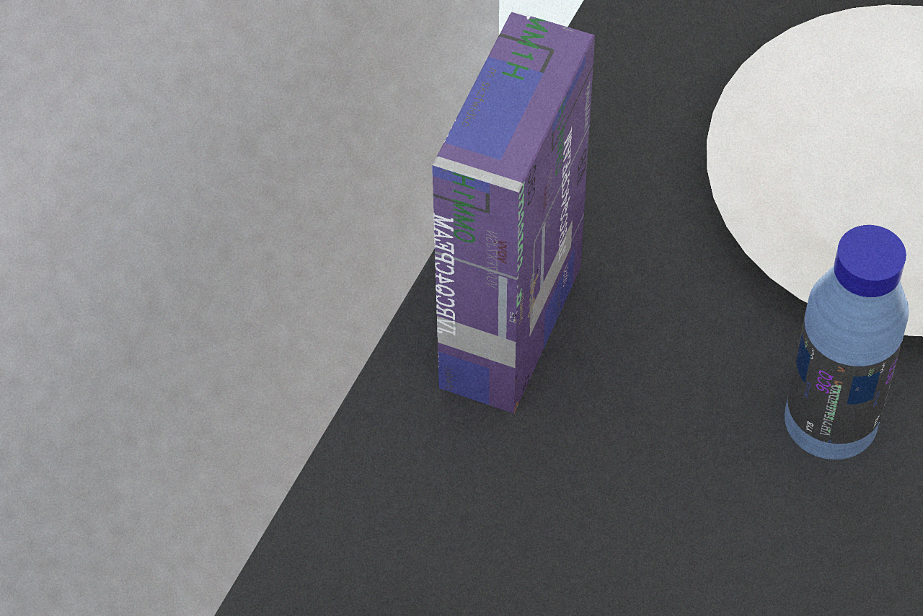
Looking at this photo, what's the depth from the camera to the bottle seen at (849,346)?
Close to 40.3 in.
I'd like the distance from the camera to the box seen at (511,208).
I'd estimate 38.7 in.
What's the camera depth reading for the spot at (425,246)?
I'd say 78.7 in.
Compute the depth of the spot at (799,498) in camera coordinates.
It's about 43.0 in away.
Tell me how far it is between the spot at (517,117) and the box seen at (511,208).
That's roughly 1.6 in.
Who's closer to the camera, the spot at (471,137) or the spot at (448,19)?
The spot at (471,137).
